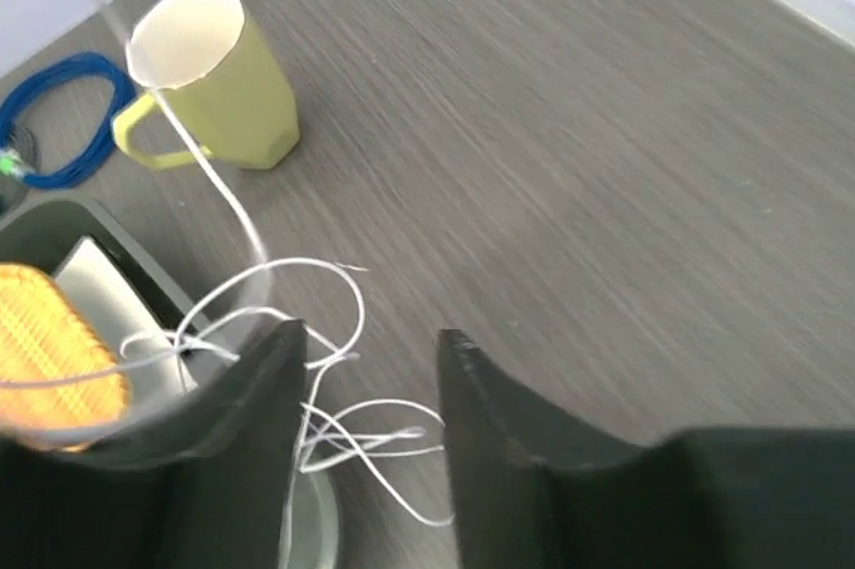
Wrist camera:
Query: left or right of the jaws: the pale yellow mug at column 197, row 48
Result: For the pale yellow mug at column 197, row 48, it's left.
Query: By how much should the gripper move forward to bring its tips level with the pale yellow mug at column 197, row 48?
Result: 28.7 centimeters from the fingertips.
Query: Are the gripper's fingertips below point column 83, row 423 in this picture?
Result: No.
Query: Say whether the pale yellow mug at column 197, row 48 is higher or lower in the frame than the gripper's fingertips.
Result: The pale yellow mug at column 197, row 48 is higher in the frame.
